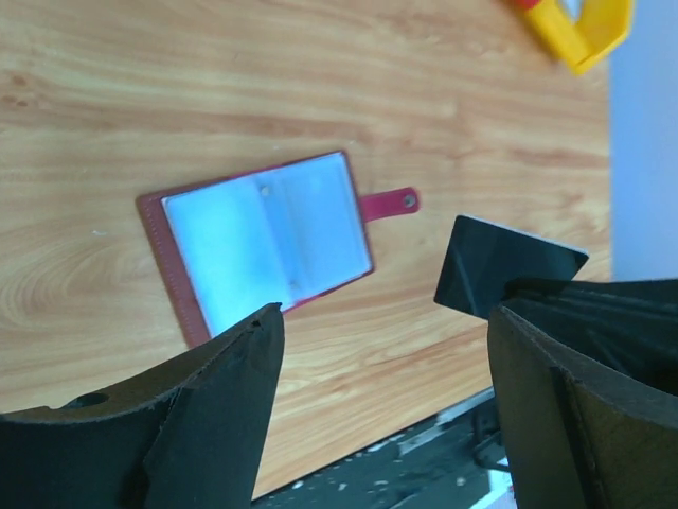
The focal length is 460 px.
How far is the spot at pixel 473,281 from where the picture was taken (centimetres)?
20.5 centimetres
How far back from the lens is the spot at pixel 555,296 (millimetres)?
195 millimetres
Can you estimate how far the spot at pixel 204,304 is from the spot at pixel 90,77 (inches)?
5.7 inches
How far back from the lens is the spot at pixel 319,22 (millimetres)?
352 millimetres
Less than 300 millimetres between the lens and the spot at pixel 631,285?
Yes
